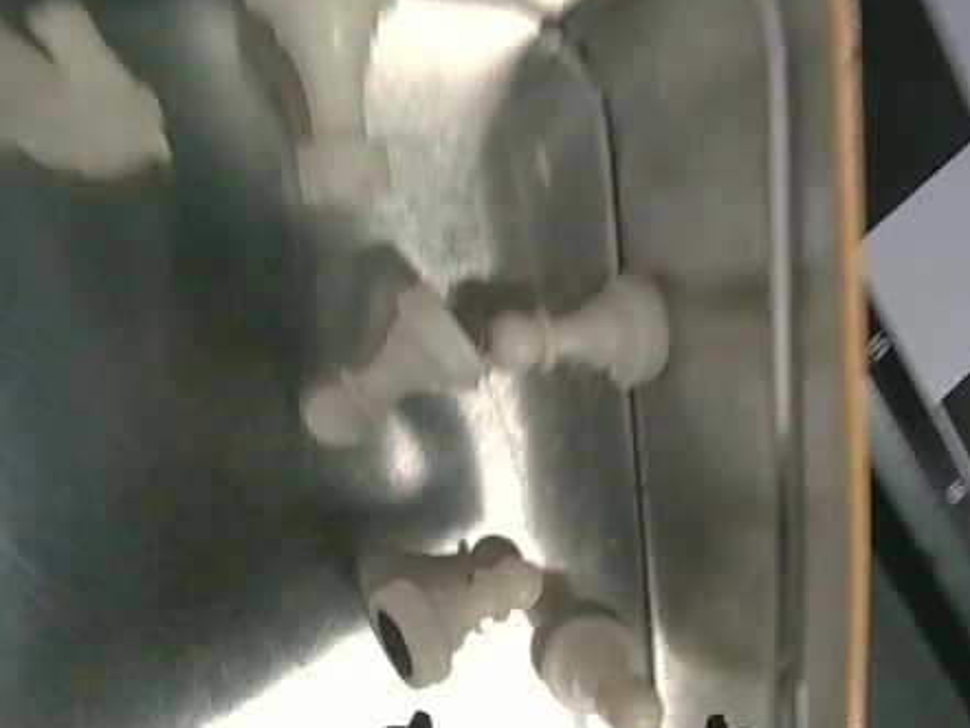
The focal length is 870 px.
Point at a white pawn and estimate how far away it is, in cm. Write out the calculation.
Location: (619, 335)
Endpoints: (503, 313), (669, 337)
Apparent size = √((669 - 503)² + (337 - 313)²) = 168 px
Physical size ≈ 2.3 cm
Depth = focal length · physical size / apparent size = 870 · 2.3 / 168 = 11.9 cm
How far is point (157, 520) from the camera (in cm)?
11.2
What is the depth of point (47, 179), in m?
0.101
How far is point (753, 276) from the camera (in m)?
0.098
